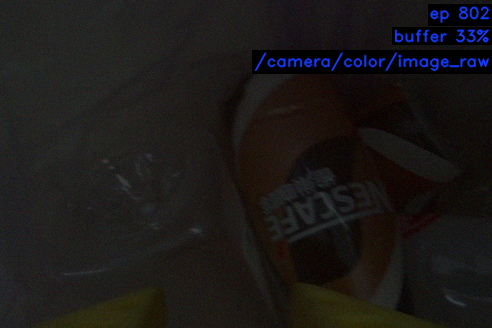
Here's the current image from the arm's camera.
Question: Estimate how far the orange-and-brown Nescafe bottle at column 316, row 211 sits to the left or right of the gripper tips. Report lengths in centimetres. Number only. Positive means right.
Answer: 3.2

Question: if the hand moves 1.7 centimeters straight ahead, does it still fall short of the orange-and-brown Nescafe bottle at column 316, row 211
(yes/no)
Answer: Yes.

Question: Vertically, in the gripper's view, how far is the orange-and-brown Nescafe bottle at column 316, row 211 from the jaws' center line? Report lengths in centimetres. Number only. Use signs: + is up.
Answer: 1.0

